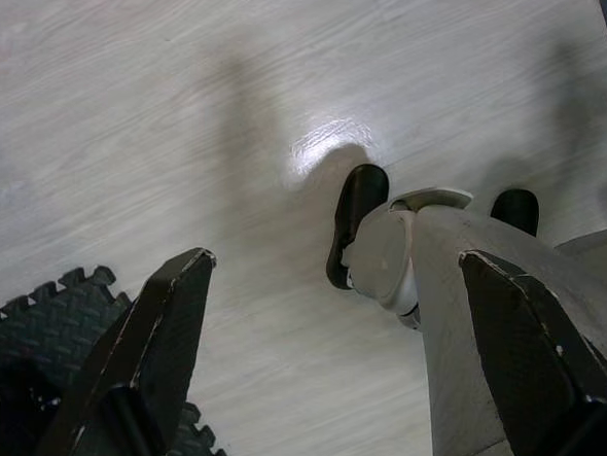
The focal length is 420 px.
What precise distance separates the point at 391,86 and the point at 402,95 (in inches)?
0.81

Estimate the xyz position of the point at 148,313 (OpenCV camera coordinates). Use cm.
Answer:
(-2.8, 1.5, 7.7)

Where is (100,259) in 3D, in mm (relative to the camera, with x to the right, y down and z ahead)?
(-318, 49, 659)

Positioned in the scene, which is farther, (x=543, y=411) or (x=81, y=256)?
(x=81, y=256)

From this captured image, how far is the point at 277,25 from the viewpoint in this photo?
1.901ft

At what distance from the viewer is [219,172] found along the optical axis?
0.63 m

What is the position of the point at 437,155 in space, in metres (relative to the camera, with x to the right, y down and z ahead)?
(0.202, -0.109, 0.623)

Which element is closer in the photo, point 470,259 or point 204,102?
point 470,259

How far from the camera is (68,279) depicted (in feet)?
2.16

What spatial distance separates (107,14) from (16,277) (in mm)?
424

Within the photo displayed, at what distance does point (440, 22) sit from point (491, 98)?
131mm

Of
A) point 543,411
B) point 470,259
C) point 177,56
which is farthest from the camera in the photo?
point 177,56

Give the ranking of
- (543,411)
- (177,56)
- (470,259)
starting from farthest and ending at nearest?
(177,56), (470,259), (543,411)

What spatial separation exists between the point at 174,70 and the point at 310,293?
1.278ft

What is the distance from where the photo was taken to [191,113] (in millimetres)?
607

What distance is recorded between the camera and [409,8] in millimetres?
574

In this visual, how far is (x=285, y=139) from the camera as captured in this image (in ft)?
2.02

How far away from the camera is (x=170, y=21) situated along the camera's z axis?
578mm

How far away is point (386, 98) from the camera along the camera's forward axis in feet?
1.98

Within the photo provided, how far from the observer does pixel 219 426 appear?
28.59 inches

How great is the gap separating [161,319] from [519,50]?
0.67m

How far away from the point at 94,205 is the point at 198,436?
421 mm
